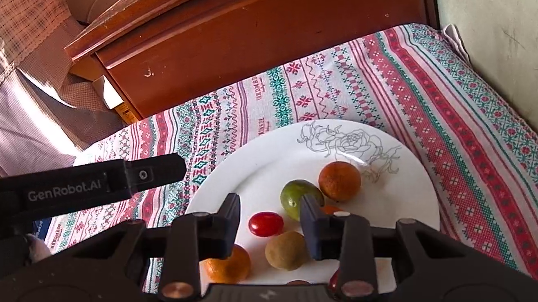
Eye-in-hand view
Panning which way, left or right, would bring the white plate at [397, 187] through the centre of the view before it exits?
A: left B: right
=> B: right
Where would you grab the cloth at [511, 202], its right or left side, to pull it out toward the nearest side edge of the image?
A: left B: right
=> B: right
